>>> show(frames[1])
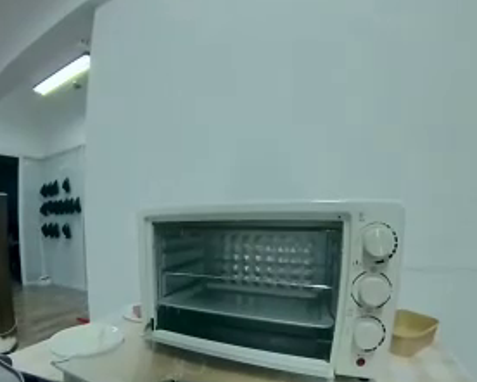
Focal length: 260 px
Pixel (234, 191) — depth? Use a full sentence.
From the lens, pixel (234, 191) is about 78.5 cm away.

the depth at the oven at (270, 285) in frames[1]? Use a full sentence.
Seen from the camera, the oven at (270, 285) in frames[1] lies at a depth of 58.9 cm.

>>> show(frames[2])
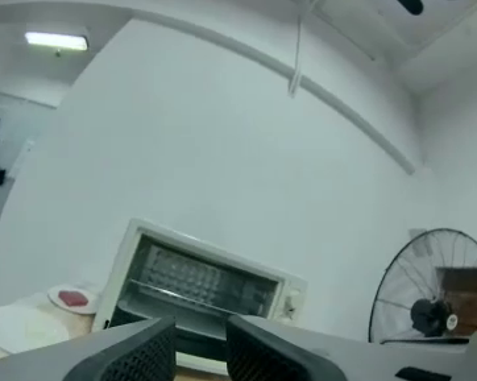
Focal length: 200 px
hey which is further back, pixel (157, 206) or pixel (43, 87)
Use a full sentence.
Comparing pixel (43, 87) and pixel (157, 206), the more distant object is pixel (43, 87).

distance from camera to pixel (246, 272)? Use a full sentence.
The estimated depth of pixel (246, 272) from the camera is 39.2 cm.

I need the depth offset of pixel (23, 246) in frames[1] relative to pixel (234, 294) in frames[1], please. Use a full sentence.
From the camera, pixel (23, 246) in frames[1] is more distant than pixel (234, 294) in frames[1] by 268.2 cm.

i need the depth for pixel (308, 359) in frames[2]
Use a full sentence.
Looking through the camera, pixel (308, 359) in frames[2] is about 5.1 cm away.

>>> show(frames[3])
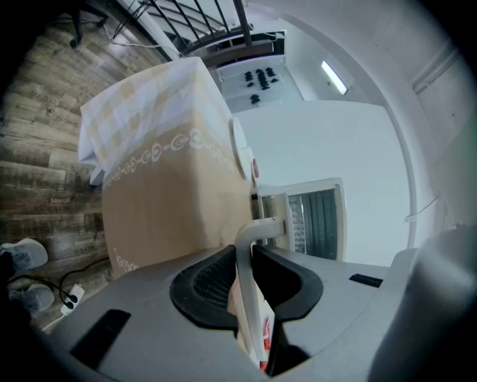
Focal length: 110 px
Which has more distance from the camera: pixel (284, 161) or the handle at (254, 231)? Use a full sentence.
Seen from the camera, of the handle at (254, 231) and pixel (284, 161) the further one is pixel (284, 161).

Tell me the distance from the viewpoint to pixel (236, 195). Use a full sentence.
The depth of pixel (236, 195) is 18.0 cm.

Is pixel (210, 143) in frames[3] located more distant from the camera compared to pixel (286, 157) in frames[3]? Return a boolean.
False

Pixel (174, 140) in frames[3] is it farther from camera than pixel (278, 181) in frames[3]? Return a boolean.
False

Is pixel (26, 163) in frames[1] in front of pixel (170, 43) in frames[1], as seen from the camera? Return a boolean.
False

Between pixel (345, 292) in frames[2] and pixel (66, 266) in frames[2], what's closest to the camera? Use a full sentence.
For pixel (345, 292) in frames[2] versus pixel (66, 266) in frames[2], closer to the camera is pixel (66, 266) in frames[2].

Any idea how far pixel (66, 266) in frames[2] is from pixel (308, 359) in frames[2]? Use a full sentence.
distance from pixel (66, 266) in frames[2] to pixel (308, 359) in frames[2] is roughly 79.2 cm

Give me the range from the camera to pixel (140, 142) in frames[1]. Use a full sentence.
Relative to the camera, pixel (140, 142) in frames[1] sits at a depth of 91.4 cm.

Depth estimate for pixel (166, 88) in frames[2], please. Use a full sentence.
The z-distance from the camera to pixel (166, 88) in frames[2] is 83.3 cm.

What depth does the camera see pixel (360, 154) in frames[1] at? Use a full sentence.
The camera is separated from pixel (360, 154) in frames[1] by 69.6 cm.

